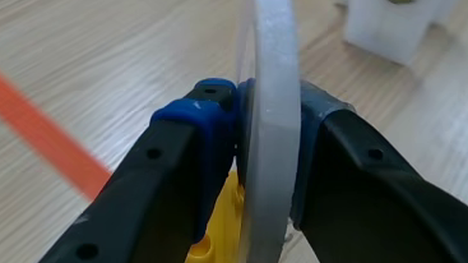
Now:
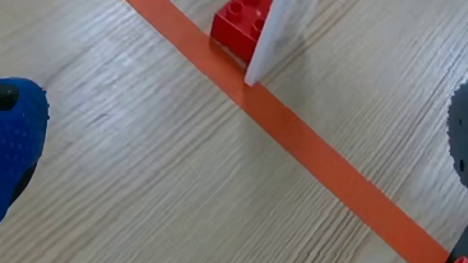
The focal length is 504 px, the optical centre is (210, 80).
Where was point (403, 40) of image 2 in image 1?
hidden
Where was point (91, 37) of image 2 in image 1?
hidden
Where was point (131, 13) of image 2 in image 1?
hidden
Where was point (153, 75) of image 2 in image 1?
out of view
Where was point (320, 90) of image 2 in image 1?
out of view
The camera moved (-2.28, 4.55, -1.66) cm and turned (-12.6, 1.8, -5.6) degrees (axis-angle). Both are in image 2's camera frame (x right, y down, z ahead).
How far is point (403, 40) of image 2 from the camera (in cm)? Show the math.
In image 1: hidden, so can't triangulate
Depth ≈ 30.9 cm
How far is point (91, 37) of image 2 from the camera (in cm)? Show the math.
In image 1: hidden, so can't triangulate
Depth ≈ 26.3 cm
